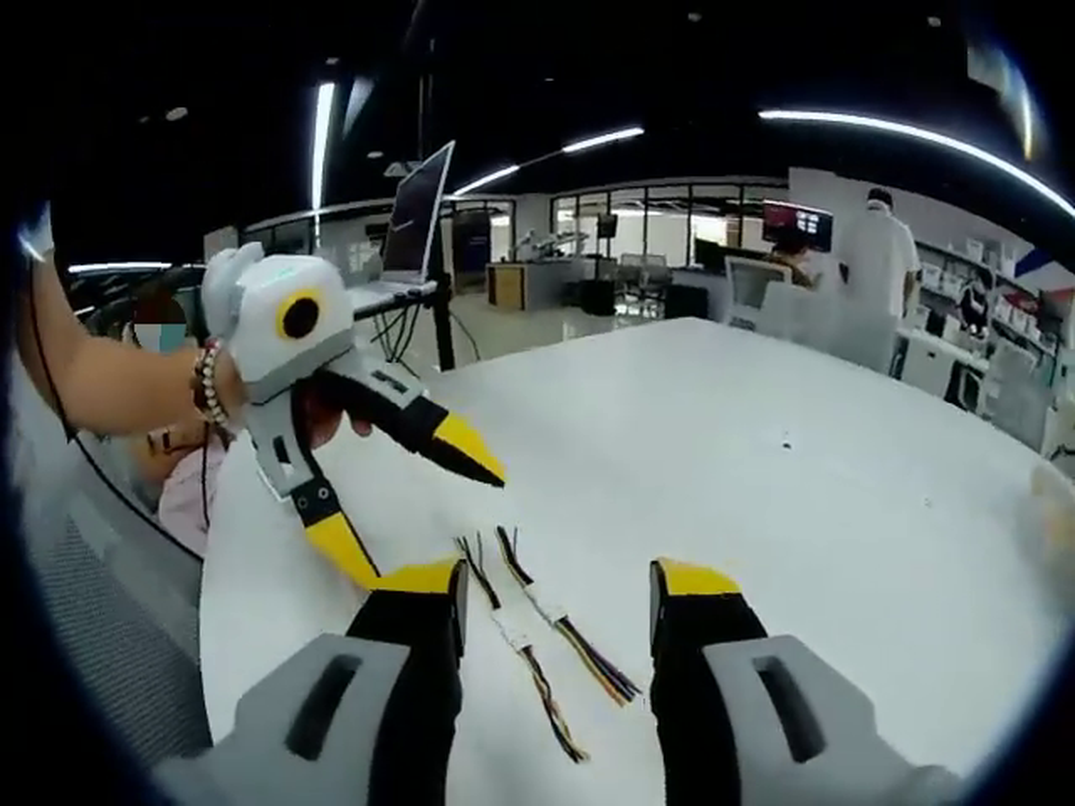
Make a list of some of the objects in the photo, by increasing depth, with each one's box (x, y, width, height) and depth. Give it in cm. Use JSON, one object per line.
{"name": "wire cable with connector", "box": [496, 526, 146, 179], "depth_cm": 14.7}
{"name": "black computer monitor", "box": [383, 143, 72, 136], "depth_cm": 57.6}
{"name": "white office chair", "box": [756, 282, 82, 71], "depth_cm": 85.9}
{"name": "white office chair", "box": [722, 257, 69, 74], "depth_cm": 172.3}
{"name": "black computer monitor", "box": [763, 200, 70, 52], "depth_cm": 206.8}
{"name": "black computer monitor", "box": [694, 237, 32, 35], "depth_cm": 402.4}
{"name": "black computer monitor", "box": [596, 213, 22, 25], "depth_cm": 426.8}

